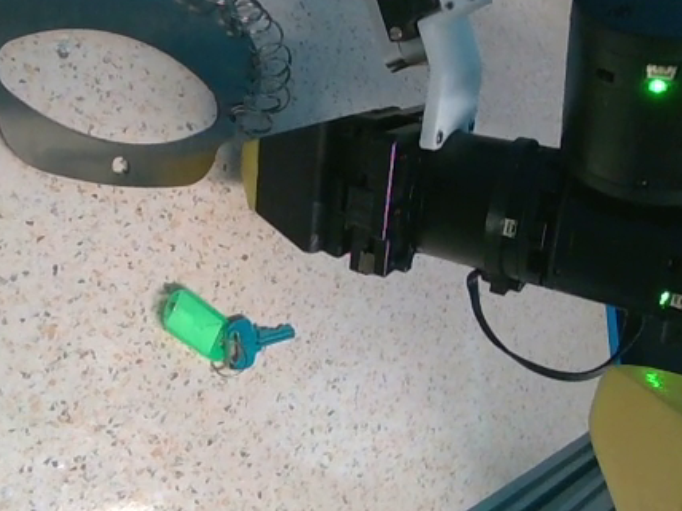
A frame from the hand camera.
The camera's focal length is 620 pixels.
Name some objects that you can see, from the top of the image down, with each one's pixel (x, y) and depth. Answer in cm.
green key tag: [187, 317], 28.9 cm
blue key: [246, 339], 31.4 cm

